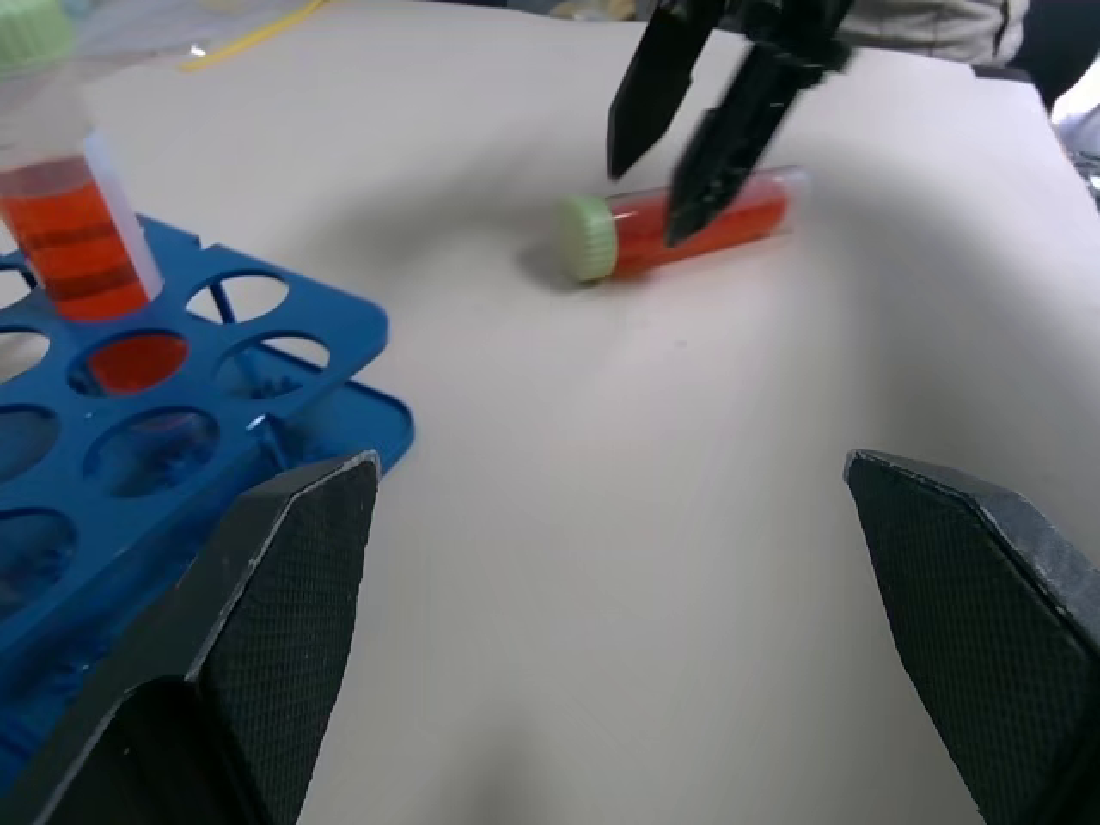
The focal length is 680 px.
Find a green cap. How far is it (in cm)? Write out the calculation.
Location: (586, 236)
Edge pixels: (588, 196), (588, 281)
Span in pixels = 281 − 196 = 85 px
Real span ≈ 3.2 cm
Distance = focal length × real span / span in pixels = 680 × 3.2 / 85 = 25.6 cm
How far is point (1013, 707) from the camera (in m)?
0.064
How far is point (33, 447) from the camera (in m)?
0.158
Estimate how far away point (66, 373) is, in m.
0.169
